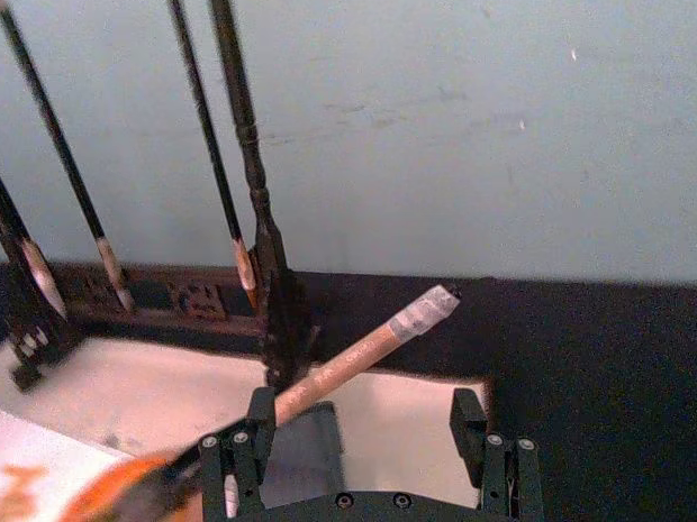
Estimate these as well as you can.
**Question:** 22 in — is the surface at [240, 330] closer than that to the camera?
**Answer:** Yes

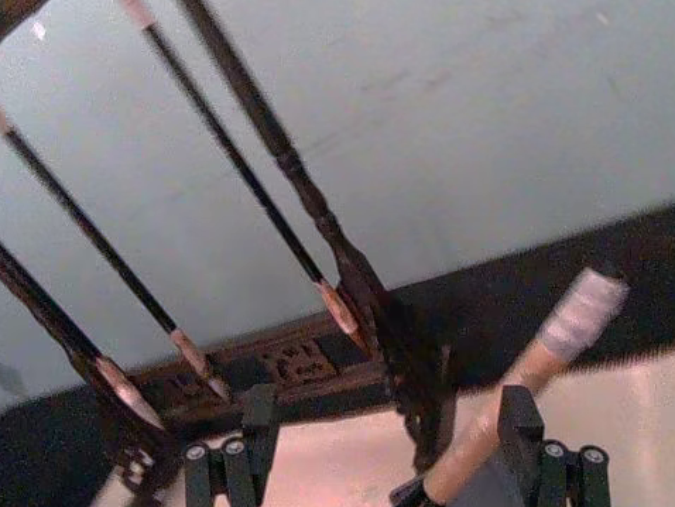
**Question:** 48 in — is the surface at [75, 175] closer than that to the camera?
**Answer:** Yes

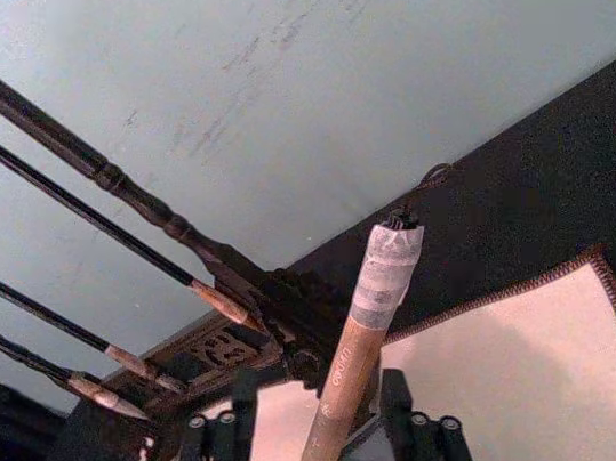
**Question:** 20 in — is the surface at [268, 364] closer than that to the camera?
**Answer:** Yes

